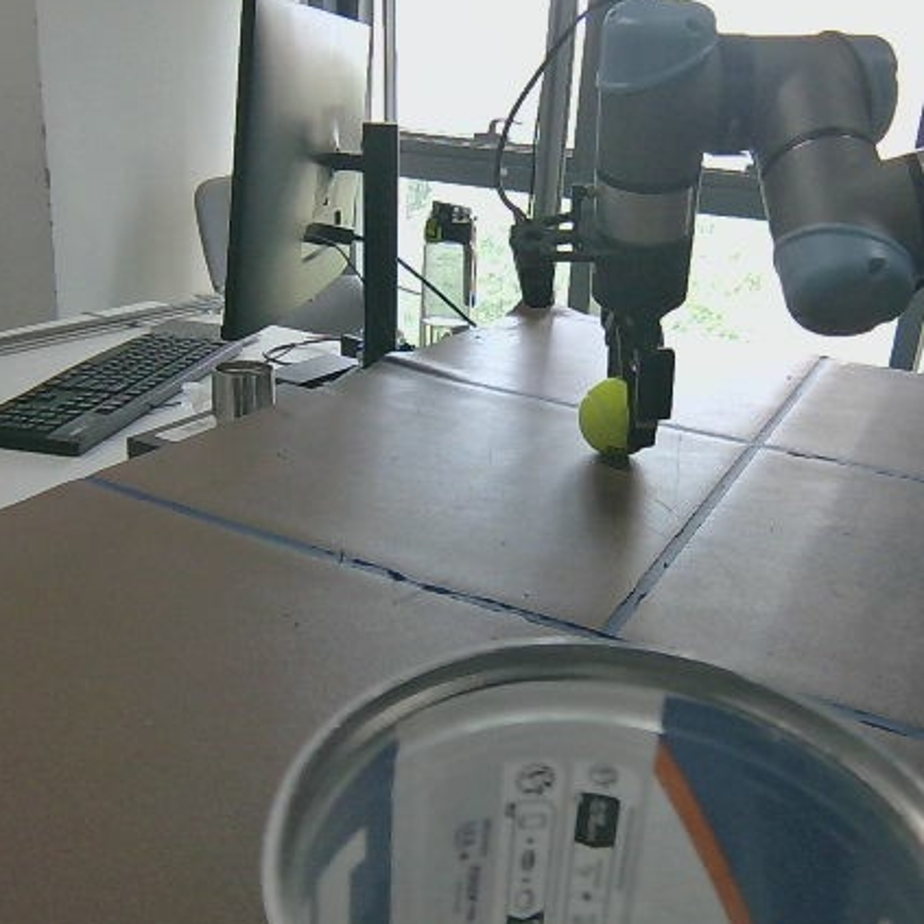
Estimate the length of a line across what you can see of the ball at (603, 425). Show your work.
Actual span ≈ 6.0 cm
Endpoints: (603, 381), (603, 453)
Span in pixels = 453 - 381 = 72 px
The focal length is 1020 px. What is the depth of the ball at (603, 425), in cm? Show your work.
Depth = focal length · actual span / span in pixels = 1020 · 6.0 / 72 = 85.0 cm
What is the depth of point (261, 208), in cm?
99.6
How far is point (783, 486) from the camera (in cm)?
82.6
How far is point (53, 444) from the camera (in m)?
1.025
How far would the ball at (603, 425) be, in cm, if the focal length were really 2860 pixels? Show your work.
Depth = focal length · actual span / span in pixels = 2860 · 6.0 / 72 = 238.3 cm
